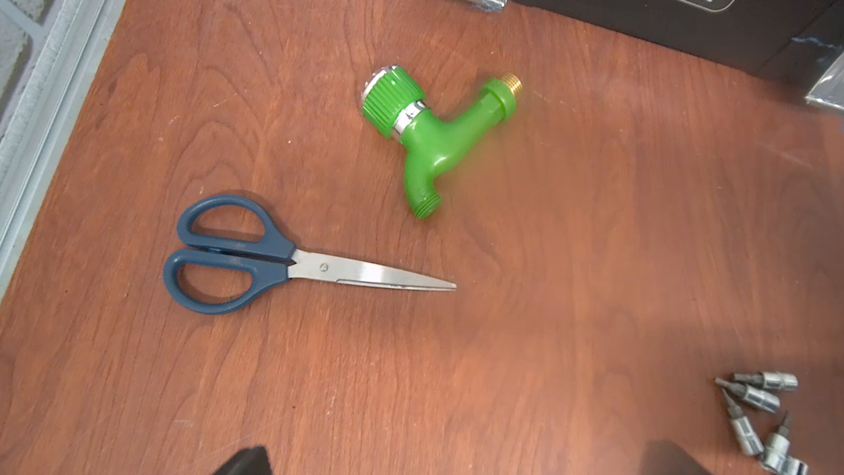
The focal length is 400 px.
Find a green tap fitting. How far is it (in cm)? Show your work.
Location: (435, 136)
Edge pixels: (375, 74), (470, 151)
Apparent size = sqrt((470 - 375)**2 + (151 - 74)**2) = 122 px
Physical size ~ 7.1 cm
Distance from the camera = focal length * physical size / apparent size = 400 * 7.1 / 122 = 23.3 cm
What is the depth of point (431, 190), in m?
0.24
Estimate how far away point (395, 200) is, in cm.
25.7
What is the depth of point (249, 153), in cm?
26.1
